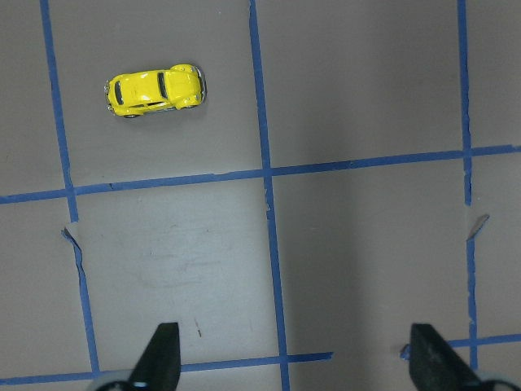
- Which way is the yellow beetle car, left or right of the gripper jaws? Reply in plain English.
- My answer: left.
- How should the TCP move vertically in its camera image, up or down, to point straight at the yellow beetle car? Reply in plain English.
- I'd say up.
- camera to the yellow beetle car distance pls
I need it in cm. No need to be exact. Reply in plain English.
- The camera is 42 cm from the yellow beetle car.
